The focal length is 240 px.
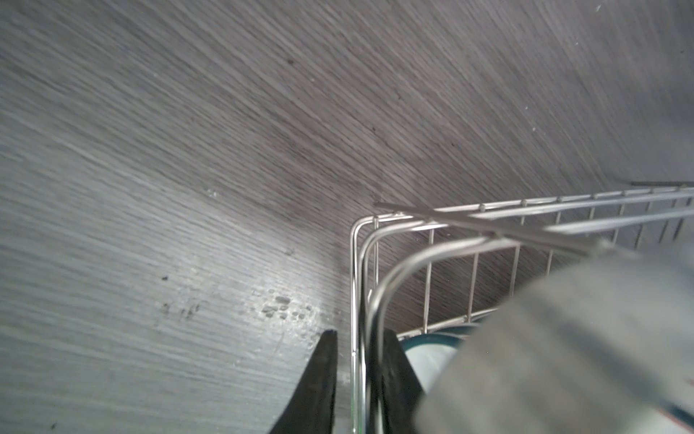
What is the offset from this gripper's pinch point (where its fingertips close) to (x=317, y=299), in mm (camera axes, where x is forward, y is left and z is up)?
(46, 21, 1)

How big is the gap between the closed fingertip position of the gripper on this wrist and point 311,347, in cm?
6.6

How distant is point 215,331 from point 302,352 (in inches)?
2.00

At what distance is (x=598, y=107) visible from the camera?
0.556ft

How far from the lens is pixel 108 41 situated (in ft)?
0.279

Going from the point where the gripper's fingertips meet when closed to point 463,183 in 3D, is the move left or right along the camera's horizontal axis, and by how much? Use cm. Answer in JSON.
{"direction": "right", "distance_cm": 6.7}

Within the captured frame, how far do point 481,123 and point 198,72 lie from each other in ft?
0.472

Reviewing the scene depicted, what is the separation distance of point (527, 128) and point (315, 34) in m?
0.138

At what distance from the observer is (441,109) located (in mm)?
132

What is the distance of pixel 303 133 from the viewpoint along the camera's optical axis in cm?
11.4

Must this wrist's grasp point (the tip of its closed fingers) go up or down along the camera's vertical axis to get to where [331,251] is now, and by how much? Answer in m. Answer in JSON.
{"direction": "up", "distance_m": 0.028}

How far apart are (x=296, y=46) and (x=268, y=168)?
5.0 centimetres

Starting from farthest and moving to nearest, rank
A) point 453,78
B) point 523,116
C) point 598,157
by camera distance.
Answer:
1. point 598,157
2. point 523,116
3. point 453,78

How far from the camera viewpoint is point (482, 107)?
0.460 ft

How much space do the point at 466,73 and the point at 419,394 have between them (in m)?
0.139

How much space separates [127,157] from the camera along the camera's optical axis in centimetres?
9.6

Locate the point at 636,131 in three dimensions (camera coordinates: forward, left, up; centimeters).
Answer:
(18.9, -22.0, 5.5)

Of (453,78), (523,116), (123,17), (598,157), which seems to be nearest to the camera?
(123,17)

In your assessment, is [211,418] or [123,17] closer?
[123,17]

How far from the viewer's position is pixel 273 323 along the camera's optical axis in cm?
13.5

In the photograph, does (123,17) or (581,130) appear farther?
(581,130)

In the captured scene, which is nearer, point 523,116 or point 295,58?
point 295,58

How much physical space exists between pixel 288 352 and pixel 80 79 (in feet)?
0.483

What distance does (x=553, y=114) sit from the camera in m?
0.158

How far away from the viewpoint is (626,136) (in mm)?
187

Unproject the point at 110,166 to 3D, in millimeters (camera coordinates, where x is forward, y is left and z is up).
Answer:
(95, 96, 15)

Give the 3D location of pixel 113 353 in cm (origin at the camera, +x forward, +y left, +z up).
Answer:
(11.3, 11.4, -6.4)
